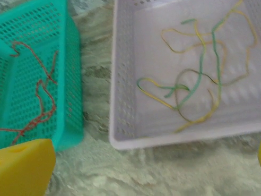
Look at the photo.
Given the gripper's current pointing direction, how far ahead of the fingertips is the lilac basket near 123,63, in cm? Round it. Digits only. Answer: 26
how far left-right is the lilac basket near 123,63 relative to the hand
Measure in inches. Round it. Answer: 2 to the left
